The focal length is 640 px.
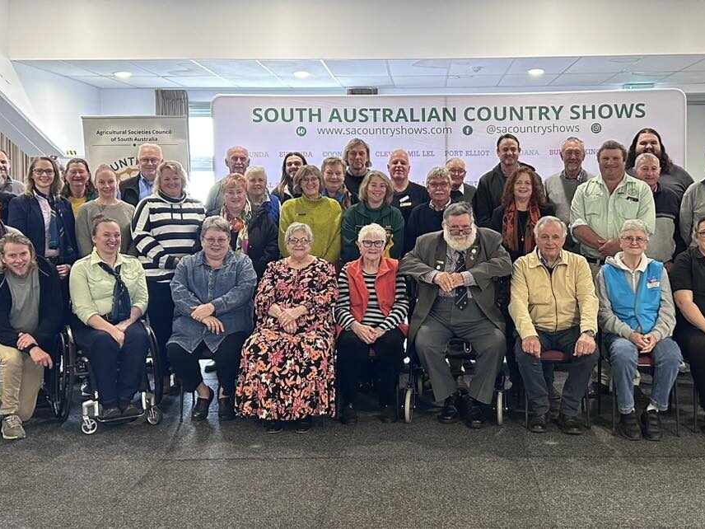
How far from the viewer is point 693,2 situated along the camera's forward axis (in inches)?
270

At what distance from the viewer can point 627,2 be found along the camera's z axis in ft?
22.8

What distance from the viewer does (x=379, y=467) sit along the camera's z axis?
9.26 feet

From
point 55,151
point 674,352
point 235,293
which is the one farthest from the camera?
point 55,151

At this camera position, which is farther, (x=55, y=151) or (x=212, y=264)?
(x=55, y=151)

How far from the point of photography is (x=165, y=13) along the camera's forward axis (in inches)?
296

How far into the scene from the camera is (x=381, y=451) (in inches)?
119

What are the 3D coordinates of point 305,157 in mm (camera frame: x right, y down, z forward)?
(-413, -967, 5912)

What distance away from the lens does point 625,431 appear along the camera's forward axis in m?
3.09

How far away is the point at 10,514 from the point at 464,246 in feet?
7.69

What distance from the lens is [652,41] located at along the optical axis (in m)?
6.98

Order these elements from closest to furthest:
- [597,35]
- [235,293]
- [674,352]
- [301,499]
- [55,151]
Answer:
[301,499], [674,352], [235,293], [597,35], [55,151]

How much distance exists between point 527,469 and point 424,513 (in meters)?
0.61

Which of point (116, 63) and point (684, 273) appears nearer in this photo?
point (684, 273)

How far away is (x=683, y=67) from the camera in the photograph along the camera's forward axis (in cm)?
758

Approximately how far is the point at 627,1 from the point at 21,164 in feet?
27.3

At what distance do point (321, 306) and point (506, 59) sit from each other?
4.97 metres

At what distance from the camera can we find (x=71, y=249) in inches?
159

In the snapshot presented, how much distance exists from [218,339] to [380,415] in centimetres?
97

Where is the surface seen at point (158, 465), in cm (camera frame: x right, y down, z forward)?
(-86, 90, 298)

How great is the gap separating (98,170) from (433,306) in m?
2.21

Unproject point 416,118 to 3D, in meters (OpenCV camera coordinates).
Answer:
(0.58, -1.32, 5.78)
